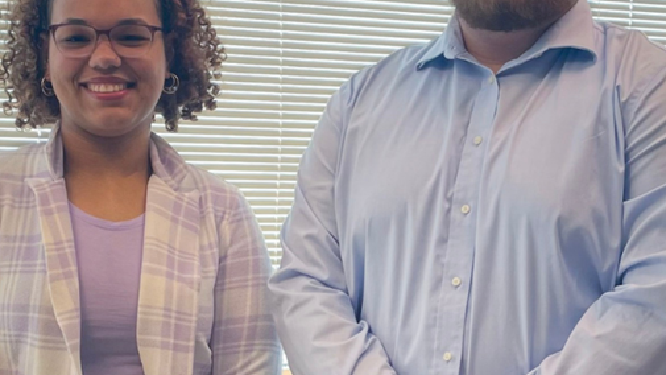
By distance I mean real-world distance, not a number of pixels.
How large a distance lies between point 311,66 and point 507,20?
142 centimetres

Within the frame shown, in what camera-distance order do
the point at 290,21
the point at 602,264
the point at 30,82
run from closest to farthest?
the point at 602,264
the point at 30,82
the point at 290,21

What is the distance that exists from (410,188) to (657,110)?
1.40ft

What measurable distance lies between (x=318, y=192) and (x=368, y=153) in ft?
0.42

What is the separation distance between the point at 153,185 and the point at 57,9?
37 cm

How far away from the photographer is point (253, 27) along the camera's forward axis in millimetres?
2738

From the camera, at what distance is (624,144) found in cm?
136

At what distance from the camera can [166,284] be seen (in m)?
1.47

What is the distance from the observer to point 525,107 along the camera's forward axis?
1.44m

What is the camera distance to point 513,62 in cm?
147

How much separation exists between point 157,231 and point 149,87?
0.27 m

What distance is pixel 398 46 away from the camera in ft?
9.48

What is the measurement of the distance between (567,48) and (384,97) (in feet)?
1.15

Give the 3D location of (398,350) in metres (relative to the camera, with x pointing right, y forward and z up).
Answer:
(0.12, 1.46, -0.29)

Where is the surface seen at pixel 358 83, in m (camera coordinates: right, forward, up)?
(0.05, 1.65, 0.21)

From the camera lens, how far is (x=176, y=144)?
269cm

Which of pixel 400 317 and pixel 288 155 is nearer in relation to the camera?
pixel 400 317

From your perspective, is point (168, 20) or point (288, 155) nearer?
point (168, 20)

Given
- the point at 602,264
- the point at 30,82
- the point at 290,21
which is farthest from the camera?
the point at 290,21

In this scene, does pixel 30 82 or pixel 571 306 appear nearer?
pixel 571 306

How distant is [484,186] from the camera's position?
4.61 ft

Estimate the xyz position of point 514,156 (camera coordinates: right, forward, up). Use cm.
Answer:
(31, 139, 5)

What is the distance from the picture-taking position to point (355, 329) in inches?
57.9
